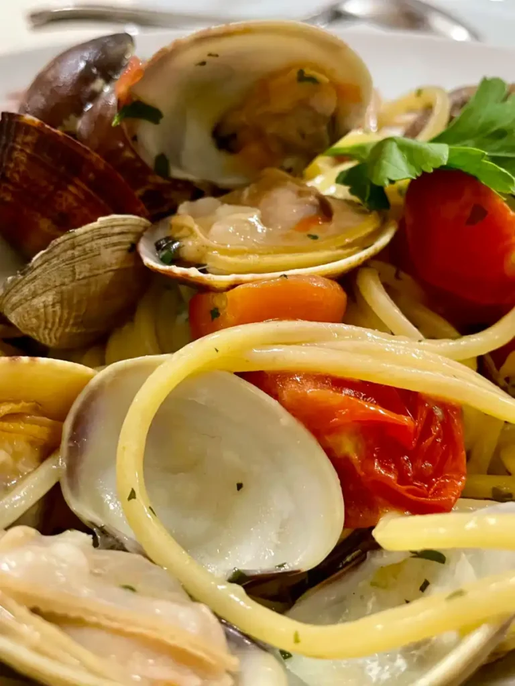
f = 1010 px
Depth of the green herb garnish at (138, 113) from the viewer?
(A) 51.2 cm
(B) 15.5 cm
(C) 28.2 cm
(B) 15.5 cm
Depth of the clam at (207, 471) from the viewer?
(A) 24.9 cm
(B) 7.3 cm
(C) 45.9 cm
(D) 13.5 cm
(D) 13.5 cm
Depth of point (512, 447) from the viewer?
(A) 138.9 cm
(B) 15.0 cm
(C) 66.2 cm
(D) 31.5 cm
(B) 15.0 cm
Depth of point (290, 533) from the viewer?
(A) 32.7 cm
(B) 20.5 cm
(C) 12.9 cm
(C) 12.9 cm
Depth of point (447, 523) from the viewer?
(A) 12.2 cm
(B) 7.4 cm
(A) 12.2 cm
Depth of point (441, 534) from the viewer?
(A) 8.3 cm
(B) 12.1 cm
(B) 12.1 cm
